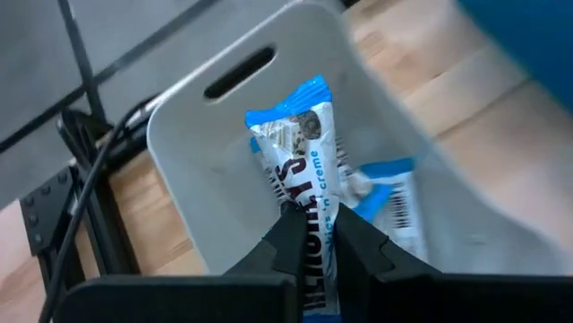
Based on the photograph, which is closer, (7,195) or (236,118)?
(236,118)

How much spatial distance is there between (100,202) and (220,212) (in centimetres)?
12.9

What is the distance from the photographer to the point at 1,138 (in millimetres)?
1559

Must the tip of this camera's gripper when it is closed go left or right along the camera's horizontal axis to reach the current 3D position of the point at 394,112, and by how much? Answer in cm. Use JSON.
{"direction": "right", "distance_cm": 5.5}

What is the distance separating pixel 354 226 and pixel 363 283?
19 mm

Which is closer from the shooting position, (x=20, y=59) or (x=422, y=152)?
(x=422, y=152)

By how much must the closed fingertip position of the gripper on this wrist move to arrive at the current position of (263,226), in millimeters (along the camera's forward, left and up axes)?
(117, 30, -29)

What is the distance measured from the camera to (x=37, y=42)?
1.66 metres

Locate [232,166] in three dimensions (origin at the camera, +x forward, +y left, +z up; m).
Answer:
(0.240, 0.047, -0.002)

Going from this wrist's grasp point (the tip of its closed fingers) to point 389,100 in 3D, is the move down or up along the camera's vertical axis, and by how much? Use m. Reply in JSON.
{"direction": "up", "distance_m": 0.057}

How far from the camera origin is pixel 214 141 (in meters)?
0.22

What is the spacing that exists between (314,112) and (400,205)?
0.12 metres

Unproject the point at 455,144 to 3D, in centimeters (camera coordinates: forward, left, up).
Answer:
(20.6, -11.9, 1.4)

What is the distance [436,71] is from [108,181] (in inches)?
11.97

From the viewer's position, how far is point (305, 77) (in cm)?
21.5

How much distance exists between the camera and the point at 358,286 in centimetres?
7.1

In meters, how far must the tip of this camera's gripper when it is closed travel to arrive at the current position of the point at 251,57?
0.12

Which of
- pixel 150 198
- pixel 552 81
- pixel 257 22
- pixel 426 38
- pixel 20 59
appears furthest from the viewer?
pixel 20 59

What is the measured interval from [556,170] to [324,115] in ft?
0.61

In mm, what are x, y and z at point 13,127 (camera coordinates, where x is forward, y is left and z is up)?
(1553, 1489, 197)

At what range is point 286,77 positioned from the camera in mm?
210

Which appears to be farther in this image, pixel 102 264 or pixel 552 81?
pixel 102 264

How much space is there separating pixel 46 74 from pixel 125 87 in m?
0.58

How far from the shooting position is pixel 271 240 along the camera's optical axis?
74 millimetres

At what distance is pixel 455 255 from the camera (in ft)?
0.62

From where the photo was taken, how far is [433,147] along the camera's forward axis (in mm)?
208

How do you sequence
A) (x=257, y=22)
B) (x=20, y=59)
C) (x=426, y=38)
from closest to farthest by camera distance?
(x=426, y=38) < (x=257, y=22) < (x=20, y=59)
